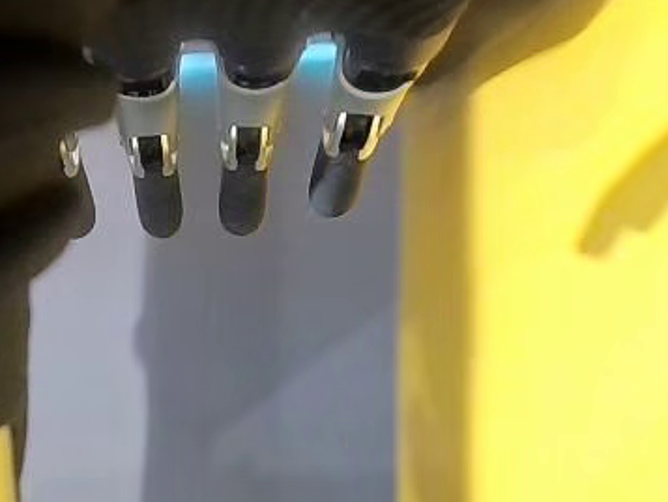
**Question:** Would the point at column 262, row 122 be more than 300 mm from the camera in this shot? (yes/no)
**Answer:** No.

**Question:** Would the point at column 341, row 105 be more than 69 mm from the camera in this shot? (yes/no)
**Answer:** Yes.

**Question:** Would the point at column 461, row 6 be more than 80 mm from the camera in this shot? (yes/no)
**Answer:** Yes.

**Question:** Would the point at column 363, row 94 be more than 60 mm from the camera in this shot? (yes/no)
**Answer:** Yes.

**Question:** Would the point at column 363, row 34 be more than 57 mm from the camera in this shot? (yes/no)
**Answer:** Yes.

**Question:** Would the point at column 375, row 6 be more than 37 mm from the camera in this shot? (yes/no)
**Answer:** Yes.

